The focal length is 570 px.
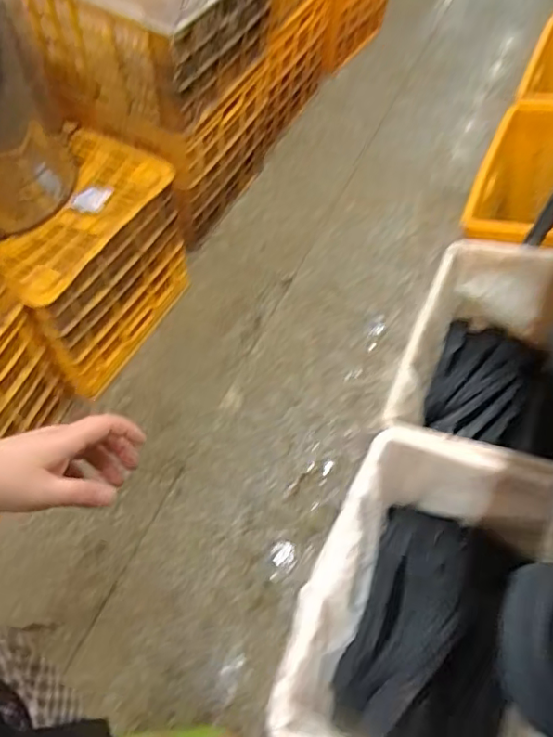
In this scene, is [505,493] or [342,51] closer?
[505,493]

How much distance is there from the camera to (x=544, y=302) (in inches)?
44.25

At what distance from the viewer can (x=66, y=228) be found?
3.998 feet

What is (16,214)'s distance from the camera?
4.024 ft

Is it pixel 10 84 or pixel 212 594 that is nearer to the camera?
pixel 10 84

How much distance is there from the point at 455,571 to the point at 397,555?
0.096 m

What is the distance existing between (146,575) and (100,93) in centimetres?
111.9

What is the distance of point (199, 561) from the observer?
1.261 metres

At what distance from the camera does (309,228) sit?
5.805 feet

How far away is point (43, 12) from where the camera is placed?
121.5cm

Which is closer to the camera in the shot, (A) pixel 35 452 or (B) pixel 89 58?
(A) pixel 35 452

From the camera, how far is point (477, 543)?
95.7 centimetres

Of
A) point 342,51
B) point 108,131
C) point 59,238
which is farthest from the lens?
point 342,51

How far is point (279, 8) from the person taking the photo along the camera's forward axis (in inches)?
67.45

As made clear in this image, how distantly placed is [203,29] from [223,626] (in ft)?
4.338

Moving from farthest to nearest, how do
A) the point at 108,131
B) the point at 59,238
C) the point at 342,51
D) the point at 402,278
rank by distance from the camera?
the point at 342,51 > the point at 402,278 > the point at 108,131 > the point at 59,238

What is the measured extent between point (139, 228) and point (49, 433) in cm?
93.8

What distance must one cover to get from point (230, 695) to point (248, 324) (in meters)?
0.872

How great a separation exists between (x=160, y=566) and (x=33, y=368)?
516 mm

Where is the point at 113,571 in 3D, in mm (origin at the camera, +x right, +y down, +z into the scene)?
(-356, 442, 1242)

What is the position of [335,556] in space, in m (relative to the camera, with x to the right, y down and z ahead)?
(0.085, 0.272, 0.827)

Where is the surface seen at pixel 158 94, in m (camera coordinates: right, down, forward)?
(-0.272, -0.630, 1.286)

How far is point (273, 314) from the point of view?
164.7cm
